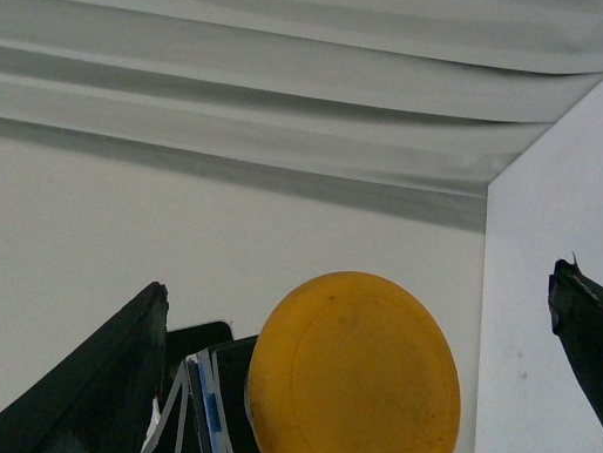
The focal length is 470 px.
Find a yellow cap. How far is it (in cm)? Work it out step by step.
Position in the image: (352, 369)
Opposite edges: (250, 363), (454, 363)
Size in pixels = 454 − 250 = 204 px
Actual size ≈ 3.9 cm
Distance from the camera = focal length × actual size / size in pixels = 470 × 3.9 / 204 = 9.0 cm
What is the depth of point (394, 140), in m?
0.737
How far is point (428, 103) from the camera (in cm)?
61.7
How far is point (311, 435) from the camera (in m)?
0.079
